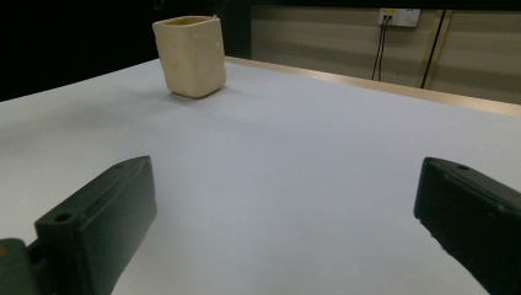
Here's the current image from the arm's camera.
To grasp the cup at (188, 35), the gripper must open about 10 cm.
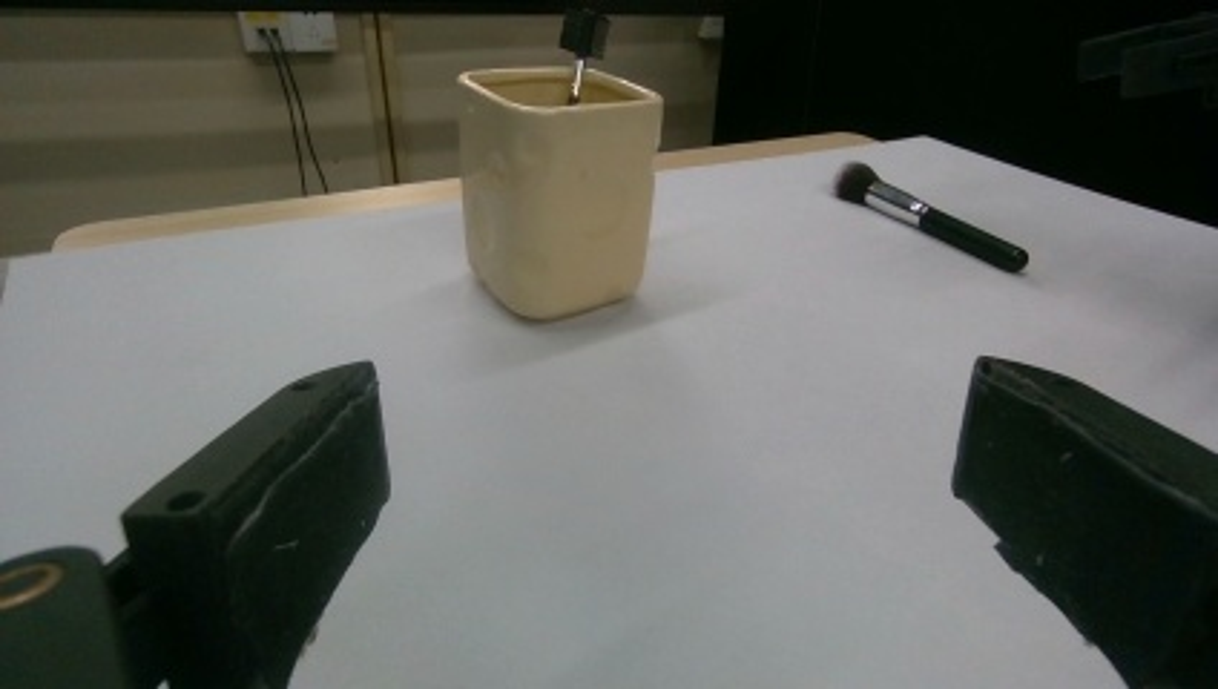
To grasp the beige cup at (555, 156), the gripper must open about 9 cm.
